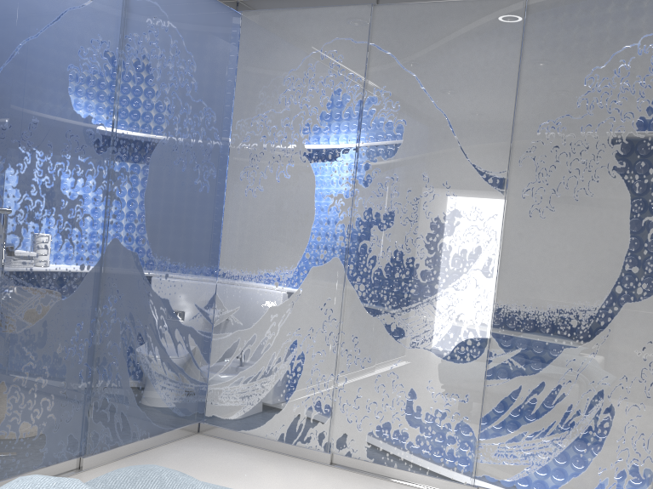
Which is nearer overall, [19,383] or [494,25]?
[19,383]

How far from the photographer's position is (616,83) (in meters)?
3.85

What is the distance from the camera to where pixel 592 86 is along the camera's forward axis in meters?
3.90

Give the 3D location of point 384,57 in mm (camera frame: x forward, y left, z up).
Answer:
(4348, -327, 1062)

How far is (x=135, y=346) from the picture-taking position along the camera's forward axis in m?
4.13

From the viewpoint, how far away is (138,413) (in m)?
4.20

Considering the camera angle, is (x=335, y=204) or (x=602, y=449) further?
(x=335, y=204)

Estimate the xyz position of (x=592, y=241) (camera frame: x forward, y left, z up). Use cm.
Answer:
(387, -134, 1)

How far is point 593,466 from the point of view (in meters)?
3.83

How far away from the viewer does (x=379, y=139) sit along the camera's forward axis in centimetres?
435

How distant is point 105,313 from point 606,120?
2734 millimetres

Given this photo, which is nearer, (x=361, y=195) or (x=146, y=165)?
(x=146, y=165)

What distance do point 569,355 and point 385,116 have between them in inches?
64.9

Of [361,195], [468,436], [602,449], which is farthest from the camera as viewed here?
[361,195]

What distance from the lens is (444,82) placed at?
4.20 meters

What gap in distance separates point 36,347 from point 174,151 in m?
1.38

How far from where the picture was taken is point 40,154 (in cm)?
343

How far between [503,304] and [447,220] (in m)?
0.54

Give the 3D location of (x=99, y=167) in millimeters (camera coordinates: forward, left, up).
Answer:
(3787, 1149, 391)

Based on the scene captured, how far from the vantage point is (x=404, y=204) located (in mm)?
4269

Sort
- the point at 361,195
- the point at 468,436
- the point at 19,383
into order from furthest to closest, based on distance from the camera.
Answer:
1. the point at 361,195
2. the point at 468,436
3. the point at 19,383

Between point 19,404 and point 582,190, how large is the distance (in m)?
2.95

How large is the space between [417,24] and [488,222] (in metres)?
1.18
